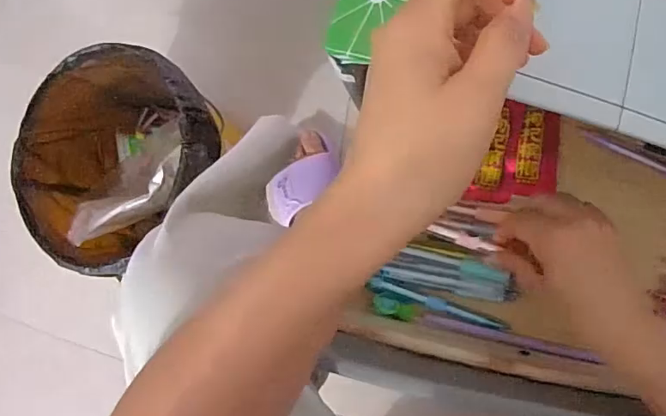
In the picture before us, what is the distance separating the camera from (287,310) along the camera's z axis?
8.56 inches

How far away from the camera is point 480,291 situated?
41.0 centimetres

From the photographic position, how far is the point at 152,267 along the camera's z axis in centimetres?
30.9

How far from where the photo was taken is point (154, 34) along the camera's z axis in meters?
0.854

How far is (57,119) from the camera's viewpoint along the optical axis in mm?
603

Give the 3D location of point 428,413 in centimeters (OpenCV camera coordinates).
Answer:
(13.7, 30.7, 73.5)

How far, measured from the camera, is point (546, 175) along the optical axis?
16.09 inches

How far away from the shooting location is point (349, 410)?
936 mm

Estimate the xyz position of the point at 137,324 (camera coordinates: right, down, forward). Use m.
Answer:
(-0.120, 0.071, 0.301)

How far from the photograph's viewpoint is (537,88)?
292 mm

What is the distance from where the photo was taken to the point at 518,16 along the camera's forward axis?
0.674 feet
